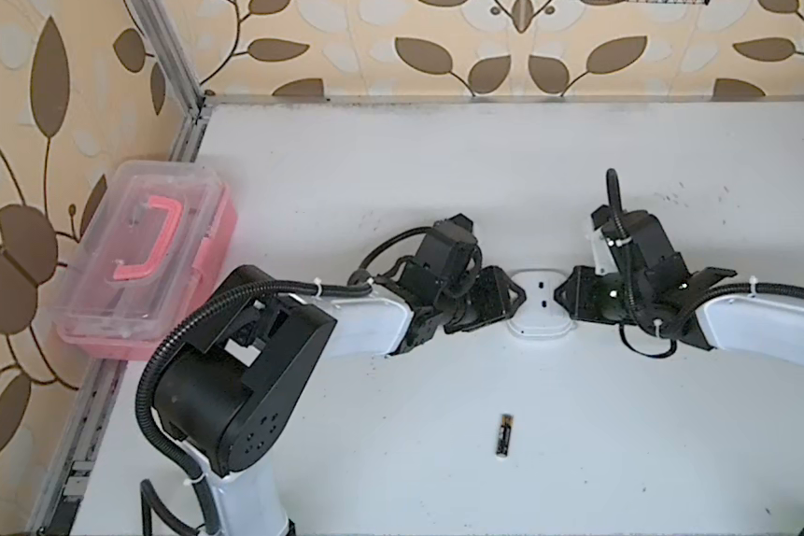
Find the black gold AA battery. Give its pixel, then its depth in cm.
(506, 432), 85.3 cm
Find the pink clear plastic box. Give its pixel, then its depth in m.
(161, 234), 0.912 m
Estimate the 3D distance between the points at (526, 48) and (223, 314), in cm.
78.0
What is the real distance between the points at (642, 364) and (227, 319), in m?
0.477
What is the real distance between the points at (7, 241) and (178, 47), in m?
0.494
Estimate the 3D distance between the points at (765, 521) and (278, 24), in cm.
99.0
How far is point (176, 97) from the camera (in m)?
1.233
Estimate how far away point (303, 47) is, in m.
1.177
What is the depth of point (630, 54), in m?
1.192
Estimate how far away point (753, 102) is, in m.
1.241
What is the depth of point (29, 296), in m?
0.848
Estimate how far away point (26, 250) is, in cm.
80.9
